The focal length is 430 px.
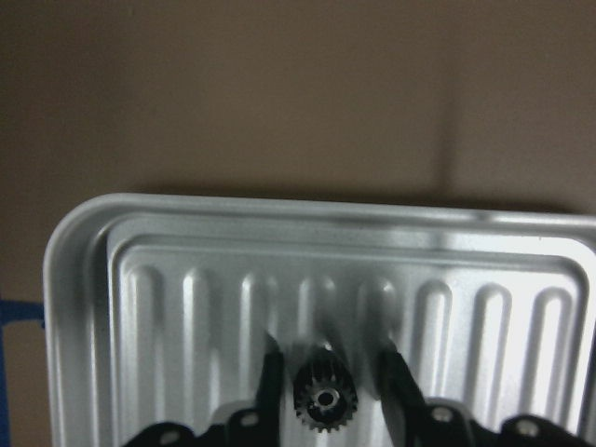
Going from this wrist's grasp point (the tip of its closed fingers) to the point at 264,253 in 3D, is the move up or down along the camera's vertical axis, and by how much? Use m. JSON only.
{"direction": "up", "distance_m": 0.047}

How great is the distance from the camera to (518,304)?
15.0 centimetres

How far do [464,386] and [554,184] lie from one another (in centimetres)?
7.7

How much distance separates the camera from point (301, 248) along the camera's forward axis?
149 millimetres

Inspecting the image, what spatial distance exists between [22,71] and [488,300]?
0.580ft

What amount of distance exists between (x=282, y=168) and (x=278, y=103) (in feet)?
0.070

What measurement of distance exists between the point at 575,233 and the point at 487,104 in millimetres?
52

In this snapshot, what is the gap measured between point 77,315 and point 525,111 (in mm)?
166

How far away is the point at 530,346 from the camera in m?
0.152

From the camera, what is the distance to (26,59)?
0.145m

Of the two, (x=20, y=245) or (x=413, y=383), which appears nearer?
(x=413, y=383)

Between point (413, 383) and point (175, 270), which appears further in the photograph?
point (175, 270)

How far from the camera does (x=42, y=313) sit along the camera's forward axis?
15.8 cm

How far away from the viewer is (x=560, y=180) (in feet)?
0.474

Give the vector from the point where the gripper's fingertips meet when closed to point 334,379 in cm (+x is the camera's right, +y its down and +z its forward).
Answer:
(0.0, -0.6, -1.6)

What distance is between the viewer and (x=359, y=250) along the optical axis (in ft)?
0.487

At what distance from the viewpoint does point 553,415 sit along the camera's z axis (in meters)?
0.156

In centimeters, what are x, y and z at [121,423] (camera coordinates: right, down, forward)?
(-6.7, 7.5, 16.2)

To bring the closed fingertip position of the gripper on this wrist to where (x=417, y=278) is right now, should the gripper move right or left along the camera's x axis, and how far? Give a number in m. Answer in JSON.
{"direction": "right", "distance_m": 0.029}

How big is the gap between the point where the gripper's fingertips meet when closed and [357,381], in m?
0.010

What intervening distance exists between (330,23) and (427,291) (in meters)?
0.095

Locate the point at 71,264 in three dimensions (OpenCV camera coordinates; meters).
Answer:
(-0.077, 0.014, 0.146)

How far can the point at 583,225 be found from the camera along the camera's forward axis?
5.42 inches

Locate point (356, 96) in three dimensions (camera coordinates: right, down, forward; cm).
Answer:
(1.9, -4.2, 14.3)
